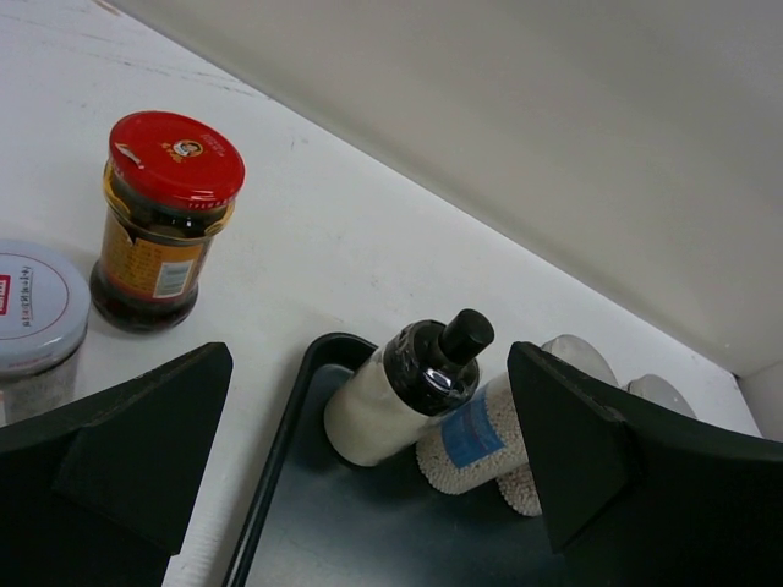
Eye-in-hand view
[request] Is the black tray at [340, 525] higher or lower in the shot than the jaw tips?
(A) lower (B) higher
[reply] A
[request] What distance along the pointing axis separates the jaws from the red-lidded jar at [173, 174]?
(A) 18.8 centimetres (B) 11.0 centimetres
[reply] B
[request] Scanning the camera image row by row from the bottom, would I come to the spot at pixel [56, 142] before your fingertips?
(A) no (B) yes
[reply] A
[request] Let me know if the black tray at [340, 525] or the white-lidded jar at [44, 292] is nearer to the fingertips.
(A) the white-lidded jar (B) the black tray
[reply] A
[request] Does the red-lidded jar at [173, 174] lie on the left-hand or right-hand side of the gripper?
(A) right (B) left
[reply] B
